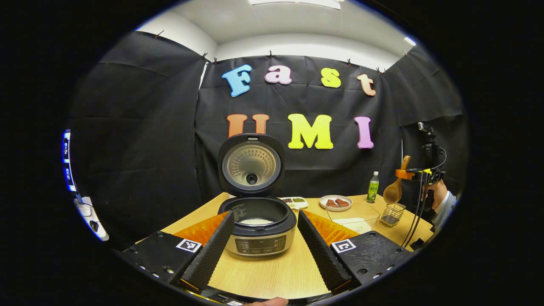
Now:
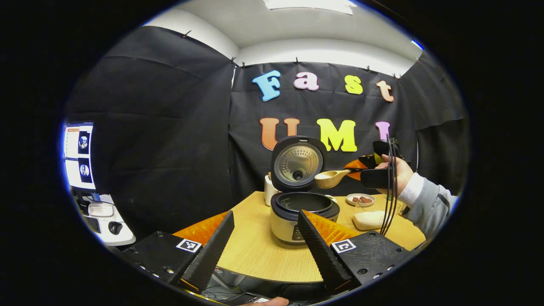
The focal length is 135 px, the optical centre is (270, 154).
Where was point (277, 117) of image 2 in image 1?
[246, 113]
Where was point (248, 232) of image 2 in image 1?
hidden
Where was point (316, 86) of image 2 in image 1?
[289, 80]
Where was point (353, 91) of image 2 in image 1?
[330, 84]
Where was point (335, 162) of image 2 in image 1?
[307, 160]
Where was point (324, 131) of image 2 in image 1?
[296, 128]
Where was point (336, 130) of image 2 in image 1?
[310, 126]
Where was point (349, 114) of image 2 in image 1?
[325, 109]
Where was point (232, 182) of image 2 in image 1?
[200, 182]
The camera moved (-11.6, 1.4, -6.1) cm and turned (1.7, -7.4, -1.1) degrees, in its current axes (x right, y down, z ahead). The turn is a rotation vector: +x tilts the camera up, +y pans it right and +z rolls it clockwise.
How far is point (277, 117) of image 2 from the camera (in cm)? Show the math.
Match in image 1: (246, 113)
Lens distortion: too large to triangulate
Depth ≈ 108.0 cm
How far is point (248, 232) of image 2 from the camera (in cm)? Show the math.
Match in image 1: hidden, so can't triangulate
Depth ≈ 41.9 cm
